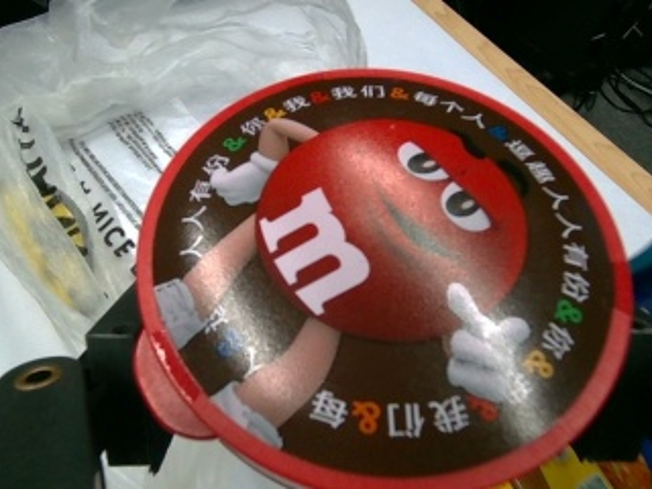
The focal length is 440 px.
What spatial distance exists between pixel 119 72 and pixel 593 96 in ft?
5.436

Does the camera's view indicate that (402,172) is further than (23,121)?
No

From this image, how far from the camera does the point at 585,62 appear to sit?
4.759 feet

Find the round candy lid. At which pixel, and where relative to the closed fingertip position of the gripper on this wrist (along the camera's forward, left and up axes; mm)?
[382,276], offset (-42, -3, 2)

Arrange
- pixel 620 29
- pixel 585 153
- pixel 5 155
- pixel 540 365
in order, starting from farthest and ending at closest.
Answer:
pixel 620 29, pixel 585 153, pixel 5 155, pixel 540 365

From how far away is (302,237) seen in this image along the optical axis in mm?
73

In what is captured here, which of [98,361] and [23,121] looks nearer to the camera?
[98,361]

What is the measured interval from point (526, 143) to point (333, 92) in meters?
0.039

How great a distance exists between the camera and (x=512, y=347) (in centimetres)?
6.5

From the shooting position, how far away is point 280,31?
1.057ft

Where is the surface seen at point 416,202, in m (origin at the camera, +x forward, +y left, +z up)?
(0.077, -0.016, 0.007)

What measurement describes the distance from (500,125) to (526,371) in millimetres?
48

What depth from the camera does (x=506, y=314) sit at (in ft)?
0.222

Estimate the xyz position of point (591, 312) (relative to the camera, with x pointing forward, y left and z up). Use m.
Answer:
(0.068, -0.040, -0.010)

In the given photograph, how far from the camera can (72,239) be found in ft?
0.826

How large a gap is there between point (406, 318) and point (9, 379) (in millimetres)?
59

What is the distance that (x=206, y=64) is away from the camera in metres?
0.342

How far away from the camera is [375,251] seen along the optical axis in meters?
0.072
